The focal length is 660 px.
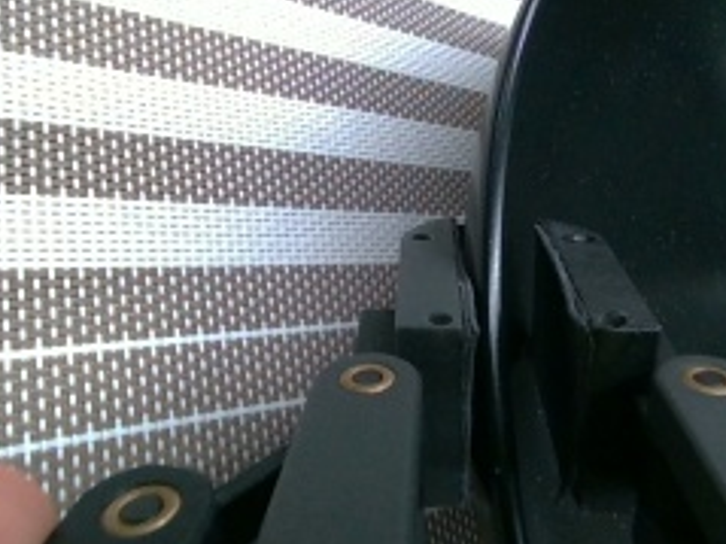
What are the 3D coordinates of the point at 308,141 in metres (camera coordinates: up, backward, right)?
(0.027, -0.136, -0.011)

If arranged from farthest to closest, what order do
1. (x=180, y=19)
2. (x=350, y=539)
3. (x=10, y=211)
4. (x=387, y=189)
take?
(x=387, y=189)
(x=180, y=19)
(x=10, y=211)
(x=350, y=539)

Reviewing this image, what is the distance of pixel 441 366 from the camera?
0.08 m

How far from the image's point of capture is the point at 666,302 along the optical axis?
0.18 m

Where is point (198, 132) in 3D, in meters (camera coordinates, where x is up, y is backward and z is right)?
(0.025, -0.122, -0.029)

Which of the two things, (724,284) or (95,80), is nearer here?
(95,80)

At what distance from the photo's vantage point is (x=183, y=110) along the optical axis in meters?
0.12

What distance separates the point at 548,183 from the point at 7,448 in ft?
0.40

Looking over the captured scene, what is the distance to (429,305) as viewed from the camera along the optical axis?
0.268 feet

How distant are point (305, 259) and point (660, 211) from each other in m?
0.11

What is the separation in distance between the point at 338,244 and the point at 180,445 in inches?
1.89

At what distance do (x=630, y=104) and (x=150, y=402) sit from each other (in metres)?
0.15

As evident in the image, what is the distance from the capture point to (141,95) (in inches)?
4.61

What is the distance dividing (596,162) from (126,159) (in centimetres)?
11.9

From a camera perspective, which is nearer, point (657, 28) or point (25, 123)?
point (25, 123)

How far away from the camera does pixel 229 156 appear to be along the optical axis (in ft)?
0.41

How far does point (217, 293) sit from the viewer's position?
119 mm

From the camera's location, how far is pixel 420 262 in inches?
3.62

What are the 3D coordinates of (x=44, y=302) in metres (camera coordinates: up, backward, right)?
(-0.004, -0.103, -0.046)

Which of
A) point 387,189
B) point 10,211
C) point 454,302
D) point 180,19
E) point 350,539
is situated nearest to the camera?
point 350,539

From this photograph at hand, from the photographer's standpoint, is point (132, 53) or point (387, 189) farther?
point (387, 189)

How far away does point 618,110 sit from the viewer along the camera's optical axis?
17.8cm
